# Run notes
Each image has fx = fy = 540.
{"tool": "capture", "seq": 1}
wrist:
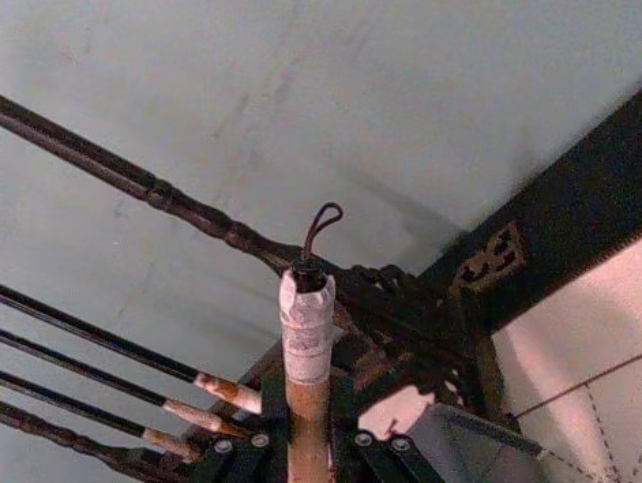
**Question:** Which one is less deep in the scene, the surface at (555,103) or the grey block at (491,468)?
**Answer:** The grey block at (491,468).

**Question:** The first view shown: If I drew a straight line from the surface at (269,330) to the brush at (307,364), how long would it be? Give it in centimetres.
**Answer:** About 34.4 cm.

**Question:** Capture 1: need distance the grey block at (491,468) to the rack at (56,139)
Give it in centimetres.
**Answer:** About 22.3 cm.

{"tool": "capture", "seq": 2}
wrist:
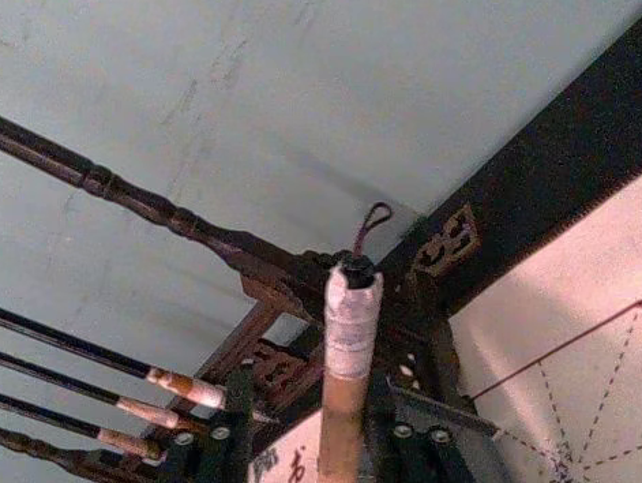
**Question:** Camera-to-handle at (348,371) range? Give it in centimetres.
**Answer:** About 14.7 cm.

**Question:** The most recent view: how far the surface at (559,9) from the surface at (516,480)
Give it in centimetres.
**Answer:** About 23.4 cm.

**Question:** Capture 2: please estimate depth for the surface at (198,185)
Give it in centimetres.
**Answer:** About 36.7 cm.

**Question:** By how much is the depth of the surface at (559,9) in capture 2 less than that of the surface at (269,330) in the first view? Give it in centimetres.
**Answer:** 20.0 cm.

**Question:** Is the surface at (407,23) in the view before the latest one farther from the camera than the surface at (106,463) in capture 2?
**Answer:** No.

